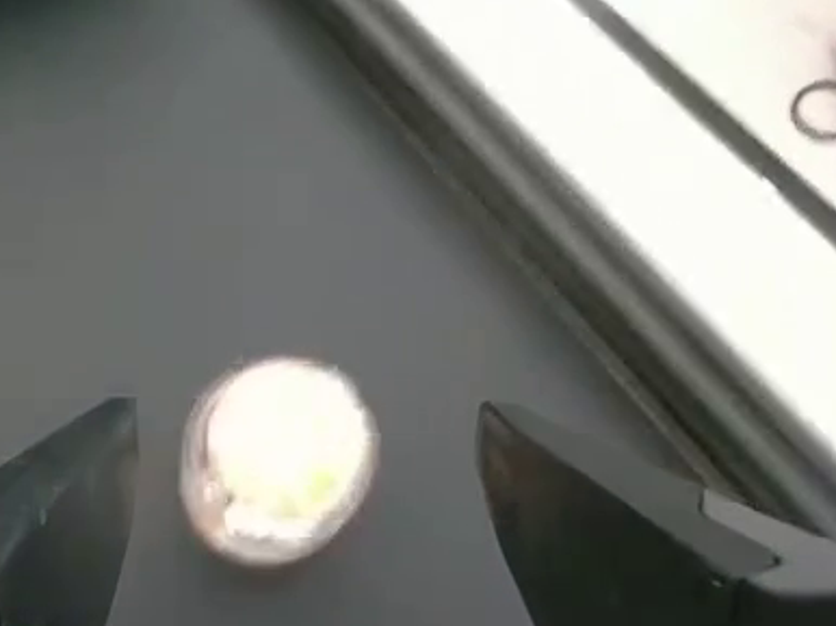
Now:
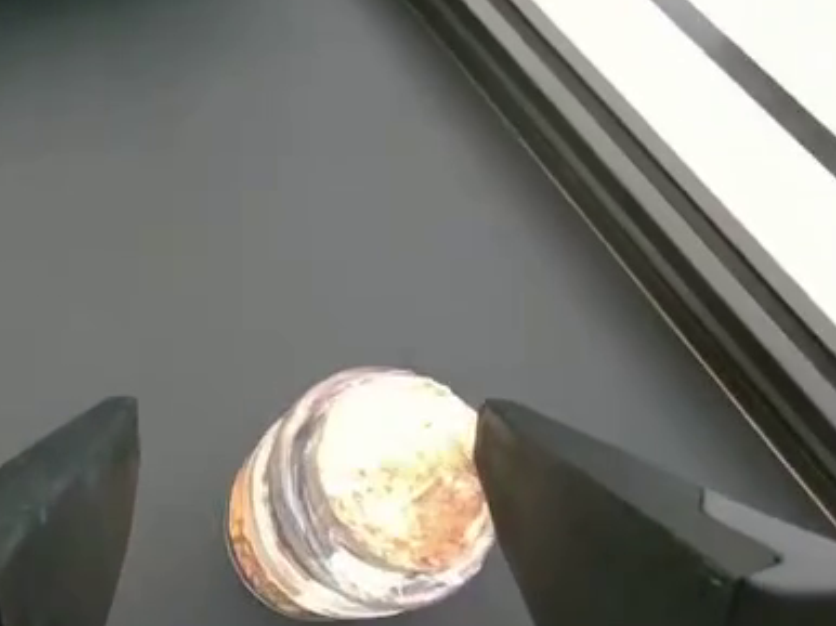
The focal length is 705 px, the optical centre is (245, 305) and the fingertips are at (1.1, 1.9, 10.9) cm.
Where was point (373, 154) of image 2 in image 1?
[280, 153]
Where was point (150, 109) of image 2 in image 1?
[70, 119]
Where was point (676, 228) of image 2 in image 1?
[552, 220]
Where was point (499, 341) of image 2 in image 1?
[405, 323]
